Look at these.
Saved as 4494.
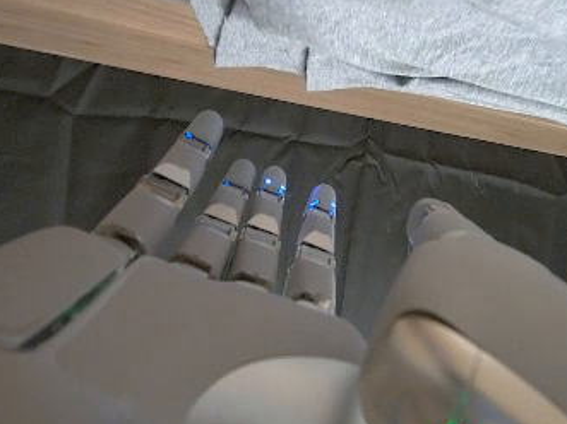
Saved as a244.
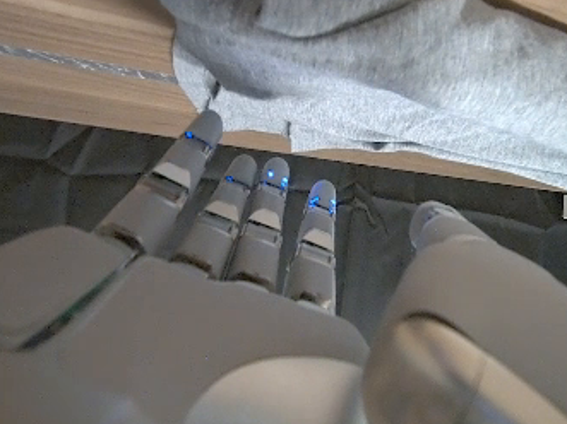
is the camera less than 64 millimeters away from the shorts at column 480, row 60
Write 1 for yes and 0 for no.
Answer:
0
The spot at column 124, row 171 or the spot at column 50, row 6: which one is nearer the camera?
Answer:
spot at column 50, row 6
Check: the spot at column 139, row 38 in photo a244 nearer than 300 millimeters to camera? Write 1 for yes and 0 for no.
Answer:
1
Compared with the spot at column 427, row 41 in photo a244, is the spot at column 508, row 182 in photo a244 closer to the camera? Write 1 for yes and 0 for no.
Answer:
0
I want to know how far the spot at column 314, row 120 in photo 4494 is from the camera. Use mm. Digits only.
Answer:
539
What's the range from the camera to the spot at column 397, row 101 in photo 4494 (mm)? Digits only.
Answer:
443
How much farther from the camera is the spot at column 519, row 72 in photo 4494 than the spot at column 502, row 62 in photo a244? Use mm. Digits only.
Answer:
91
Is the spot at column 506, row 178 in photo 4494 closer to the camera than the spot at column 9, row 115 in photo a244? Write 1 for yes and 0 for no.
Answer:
0
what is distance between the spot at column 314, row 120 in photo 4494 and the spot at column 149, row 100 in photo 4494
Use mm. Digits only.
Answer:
223
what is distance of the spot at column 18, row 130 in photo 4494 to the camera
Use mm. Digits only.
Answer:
441
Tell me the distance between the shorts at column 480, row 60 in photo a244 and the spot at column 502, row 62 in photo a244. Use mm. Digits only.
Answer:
10
